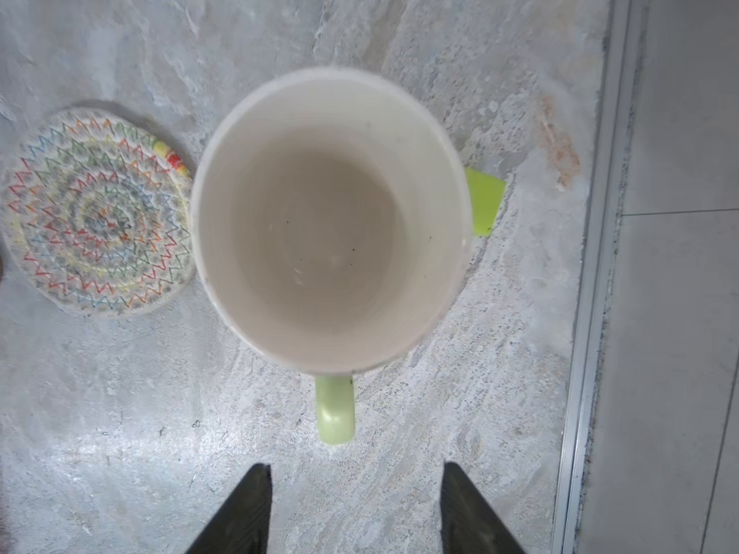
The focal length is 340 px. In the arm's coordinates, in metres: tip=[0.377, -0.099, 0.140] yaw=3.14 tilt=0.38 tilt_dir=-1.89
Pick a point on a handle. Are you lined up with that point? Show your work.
Handle: at (332, 388)
Going straight down, the gripper lands at: (342, 425)
Offset right in the image ≈ -0.004 m
Offset up in the image ≈ 0.014 m
Image right, in the arm's axes = (cos(yaw), sin(yaw)) = (cos(3.14), sin(3.14)) = (-1.000, 0.002)
Image up, in the arm's axes = (-sin(yaw), cos(yaw)) = (-0.002, -1.000)
Move = offset right × image right + offset up × image up = -0.004 × (-1.000, 0.002) + 0.014 × (-0.002, -1.000) = (0.004, -0.014) m
Target = tip + move = (0.377, -0.099) + (0.004, -0.014) = (0.381, -0.113) m
Length of the move = √(0.004² + (-0.014)²) = 0.015 m
Lined up (within 0.02 m)? 0.015 < 0.02, so yes
